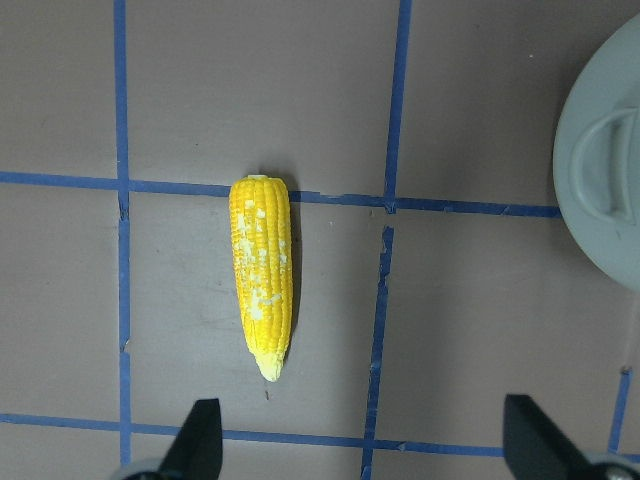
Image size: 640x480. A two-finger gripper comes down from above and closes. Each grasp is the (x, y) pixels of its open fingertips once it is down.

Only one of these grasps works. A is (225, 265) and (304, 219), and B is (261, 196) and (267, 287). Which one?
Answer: A

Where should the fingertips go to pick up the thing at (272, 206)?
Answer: [[227, 281], [305, 278]]

